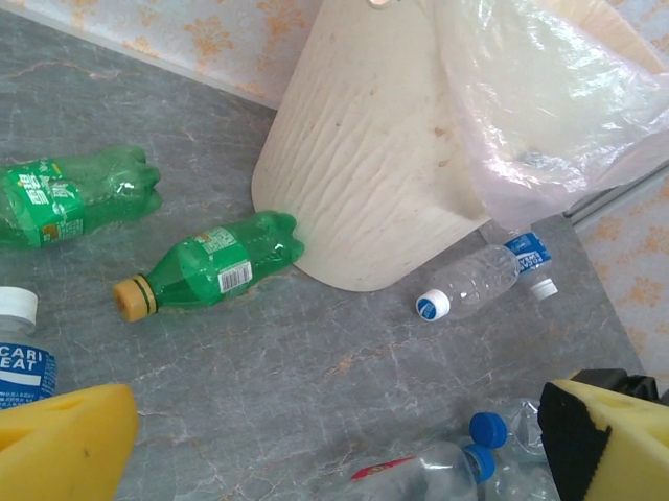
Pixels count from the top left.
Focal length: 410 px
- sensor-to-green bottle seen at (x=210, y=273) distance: 12.4 inches
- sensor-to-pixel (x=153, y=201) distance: 13.7 inches
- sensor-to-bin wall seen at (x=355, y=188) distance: 12.7 inches
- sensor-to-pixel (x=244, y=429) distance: 12.5 inches
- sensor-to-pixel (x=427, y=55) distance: 9.3 inches
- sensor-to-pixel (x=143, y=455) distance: 11.0 inches
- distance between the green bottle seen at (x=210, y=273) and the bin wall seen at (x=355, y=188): 5.1 inches
